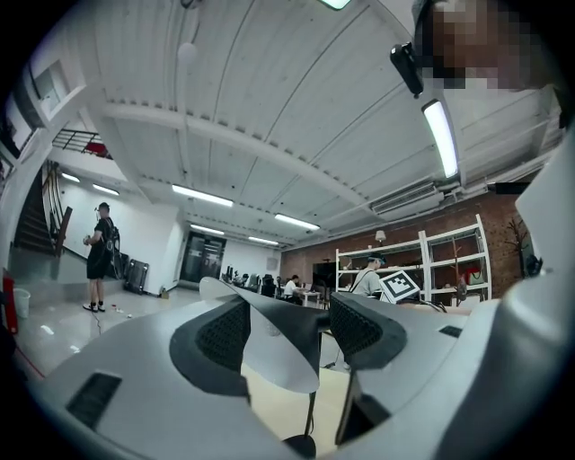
lens-to-spot at (370, 208) distance: 262 centimetres
lens-to-spot at (336, 190) distance: 221 centimetres
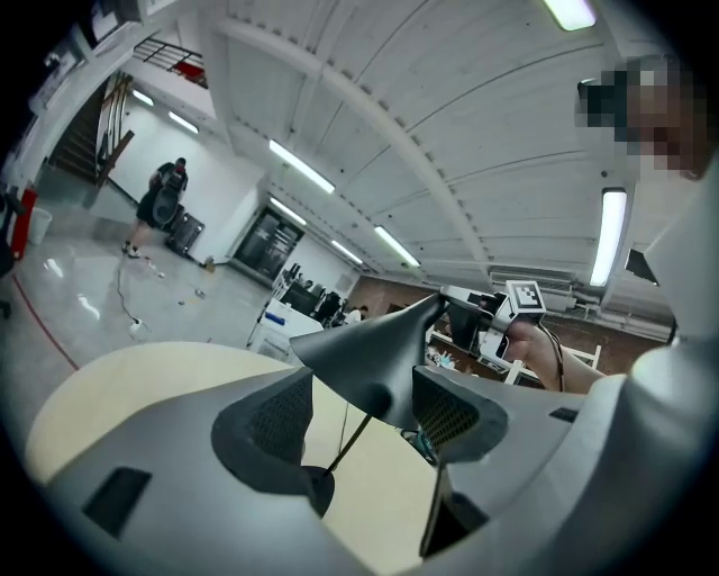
lens-to-spot at (231, 192) distance: 295 centimetres
lens-to-spot at (356, 179) distance: 251 centimetres
